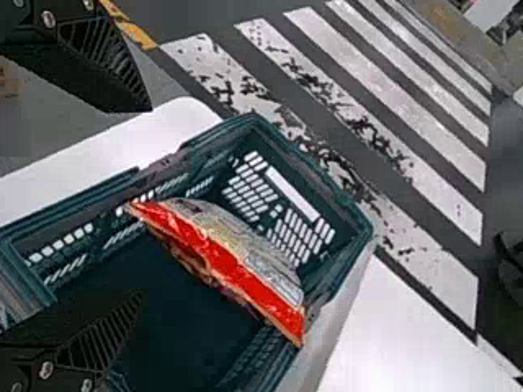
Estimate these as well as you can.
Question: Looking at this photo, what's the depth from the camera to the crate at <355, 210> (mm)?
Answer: 401 mm

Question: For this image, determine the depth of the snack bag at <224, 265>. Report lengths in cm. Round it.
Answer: 28 cm

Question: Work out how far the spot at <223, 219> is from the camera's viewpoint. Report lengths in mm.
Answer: 359 mm

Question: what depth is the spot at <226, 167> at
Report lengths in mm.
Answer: 493 mm

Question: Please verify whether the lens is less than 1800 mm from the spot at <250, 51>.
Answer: nope

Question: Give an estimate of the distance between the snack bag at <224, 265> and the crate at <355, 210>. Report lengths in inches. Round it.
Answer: 7 in

